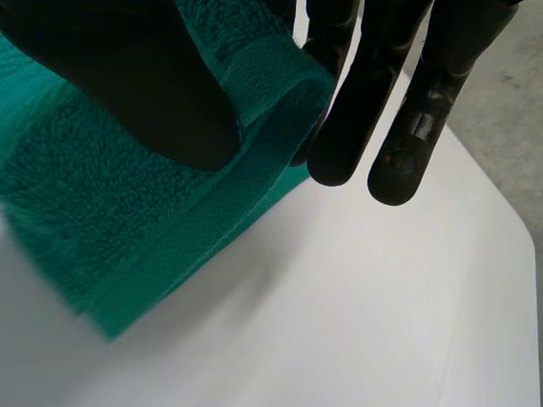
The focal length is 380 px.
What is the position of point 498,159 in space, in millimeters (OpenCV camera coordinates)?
(369, -71, 600)

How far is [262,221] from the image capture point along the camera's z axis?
9.32 inches

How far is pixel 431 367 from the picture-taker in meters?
0.276

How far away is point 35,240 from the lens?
0.151m

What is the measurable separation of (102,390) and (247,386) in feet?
0.215

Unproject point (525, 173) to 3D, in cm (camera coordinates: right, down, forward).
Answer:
(40.5, -4.7, 58.8)

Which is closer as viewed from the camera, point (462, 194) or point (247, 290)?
point (247, 290)

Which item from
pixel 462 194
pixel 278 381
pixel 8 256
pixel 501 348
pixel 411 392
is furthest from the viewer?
pixel 462 194

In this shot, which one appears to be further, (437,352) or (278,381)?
(437,352)

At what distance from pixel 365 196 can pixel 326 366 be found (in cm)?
15.8

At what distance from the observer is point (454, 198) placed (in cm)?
46.3

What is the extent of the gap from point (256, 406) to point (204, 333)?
4.2cm

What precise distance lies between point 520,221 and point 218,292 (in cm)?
60.9

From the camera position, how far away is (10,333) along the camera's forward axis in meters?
0.136

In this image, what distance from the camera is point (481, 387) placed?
12.11 inches

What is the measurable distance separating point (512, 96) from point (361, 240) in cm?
43.8

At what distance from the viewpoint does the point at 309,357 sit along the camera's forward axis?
21.0cm

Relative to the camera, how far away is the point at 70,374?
0.462 ft

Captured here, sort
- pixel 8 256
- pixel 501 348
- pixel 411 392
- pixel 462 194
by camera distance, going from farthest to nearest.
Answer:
1. pixel 462 194
2. pixel 501 348
3. pixel 411 392
4. pixel 8 256

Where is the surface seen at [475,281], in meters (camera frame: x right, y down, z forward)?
(0.213, 0.082, 0.389)

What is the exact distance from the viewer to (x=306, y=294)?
0.230m

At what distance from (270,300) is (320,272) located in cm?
4.9

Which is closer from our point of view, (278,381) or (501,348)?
(278,381)
